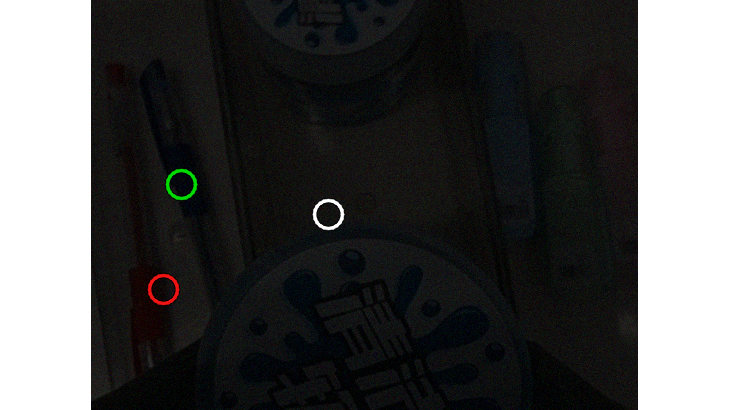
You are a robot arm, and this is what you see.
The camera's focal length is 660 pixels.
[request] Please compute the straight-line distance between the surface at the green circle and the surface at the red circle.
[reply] about 0.044 m
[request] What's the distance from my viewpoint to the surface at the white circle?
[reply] about 0.273 m
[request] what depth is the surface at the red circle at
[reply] about 0.270 m
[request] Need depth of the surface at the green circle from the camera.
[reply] about 0.269 m
